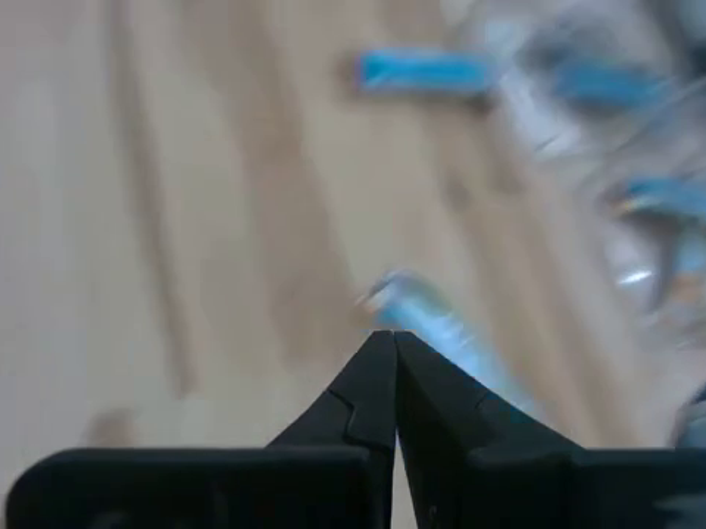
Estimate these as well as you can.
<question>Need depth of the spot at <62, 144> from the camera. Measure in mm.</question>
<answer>234</answer>
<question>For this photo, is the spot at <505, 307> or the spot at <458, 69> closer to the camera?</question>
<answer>spot at <505, 307></answer>
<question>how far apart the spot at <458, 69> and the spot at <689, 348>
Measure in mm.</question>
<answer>272</answer>
